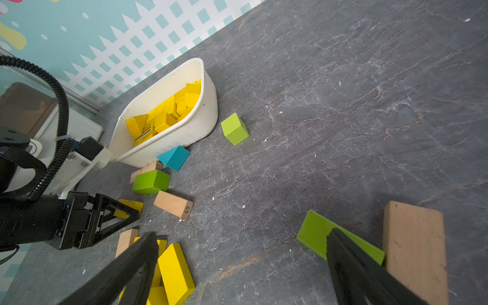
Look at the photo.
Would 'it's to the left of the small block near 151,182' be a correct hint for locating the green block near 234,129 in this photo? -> No
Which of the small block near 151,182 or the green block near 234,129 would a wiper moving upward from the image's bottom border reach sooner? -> The small block
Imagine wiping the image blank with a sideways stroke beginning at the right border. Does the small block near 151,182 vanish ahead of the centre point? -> No
